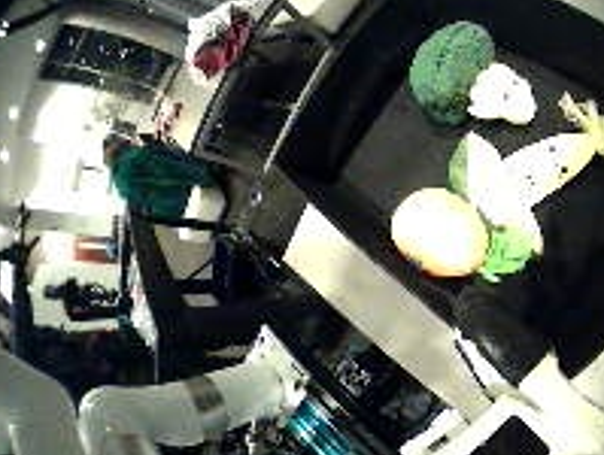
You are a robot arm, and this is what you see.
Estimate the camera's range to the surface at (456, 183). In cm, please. The depth is 22.7 cm.
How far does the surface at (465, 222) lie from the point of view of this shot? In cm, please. The depth is 18.1 cm.
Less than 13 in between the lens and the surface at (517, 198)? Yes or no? yes
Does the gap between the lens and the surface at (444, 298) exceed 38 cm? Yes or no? no
